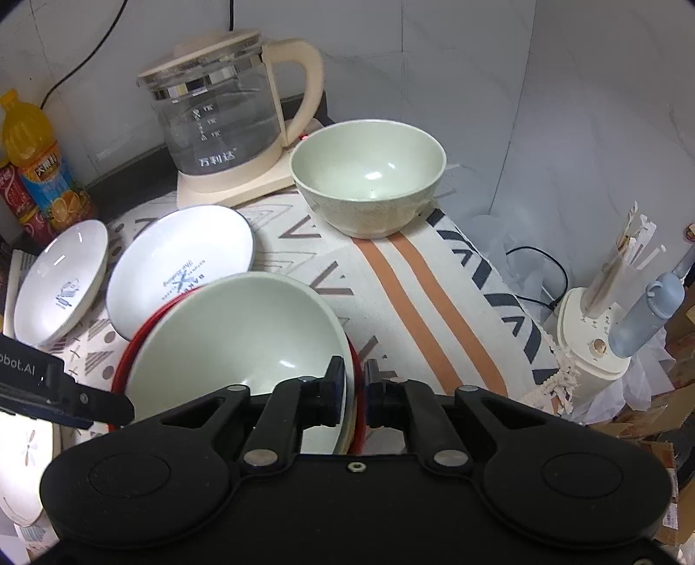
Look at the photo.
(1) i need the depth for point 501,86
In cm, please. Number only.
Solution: 64.5
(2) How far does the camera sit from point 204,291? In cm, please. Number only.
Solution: 18.2
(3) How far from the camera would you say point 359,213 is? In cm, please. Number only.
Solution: 27.3
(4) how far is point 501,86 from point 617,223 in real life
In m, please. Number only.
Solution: 0.448
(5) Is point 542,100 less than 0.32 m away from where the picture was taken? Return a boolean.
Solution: false
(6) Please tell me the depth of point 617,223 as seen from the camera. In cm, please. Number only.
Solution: 58.8
